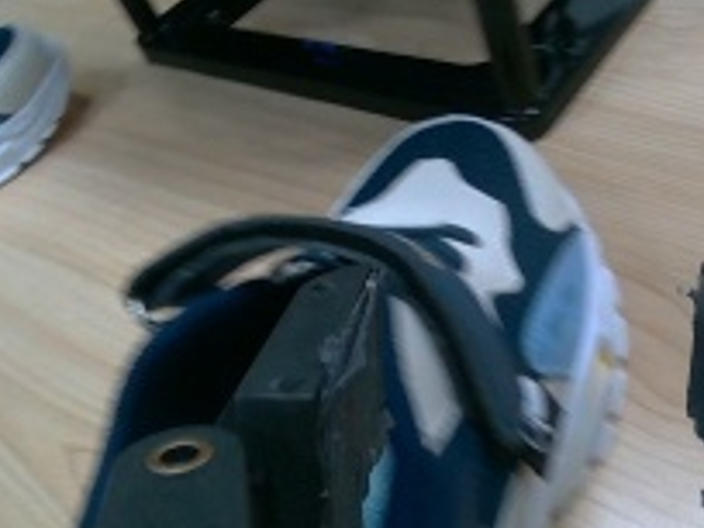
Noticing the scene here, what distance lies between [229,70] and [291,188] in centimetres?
10.5

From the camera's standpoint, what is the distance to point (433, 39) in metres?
0.367

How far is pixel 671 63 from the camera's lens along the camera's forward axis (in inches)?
11.52

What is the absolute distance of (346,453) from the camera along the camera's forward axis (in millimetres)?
79

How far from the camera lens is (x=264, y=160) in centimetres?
34.8

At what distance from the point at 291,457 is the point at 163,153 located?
1.074 ft

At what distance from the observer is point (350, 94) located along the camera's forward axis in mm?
346

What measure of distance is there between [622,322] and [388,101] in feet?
0.512

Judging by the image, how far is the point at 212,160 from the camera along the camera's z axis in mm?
362

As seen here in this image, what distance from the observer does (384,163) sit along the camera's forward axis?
0.233m

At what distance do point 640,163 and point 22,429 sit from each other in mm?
241

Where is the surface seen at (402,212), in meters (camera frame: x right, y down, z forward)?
(0.014, -0.014, 0.204)

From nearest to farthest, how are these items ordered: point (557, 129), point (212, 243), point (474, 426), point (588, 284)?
1. point (474, 426)
2. point (212, 243)
3. point (588, 284)
4. point (557, 129)

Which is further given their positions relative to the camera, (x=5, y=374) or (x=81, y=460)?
(x=5, y=374)

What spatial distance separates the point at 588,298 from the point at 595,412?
0.029 meters

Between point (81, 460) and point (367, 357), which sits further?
point (81, 460)

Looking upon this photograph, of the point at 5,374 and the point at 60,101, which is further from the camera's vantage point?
the point at 60,101

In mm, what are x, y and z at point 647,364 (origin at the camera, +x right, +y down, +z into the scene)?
(86, 29, 208)

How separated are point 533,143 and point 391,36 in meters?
0.126

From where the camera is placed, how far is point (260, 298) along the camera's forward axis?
0.152 m

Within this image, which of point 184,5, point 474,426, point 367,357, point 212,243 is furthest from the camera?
point 184,5

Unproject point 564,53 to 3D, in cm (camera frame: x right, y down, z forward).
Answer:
(8.7, -8.7, 30.1)

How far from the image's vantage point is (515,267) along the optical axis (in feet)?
0.606
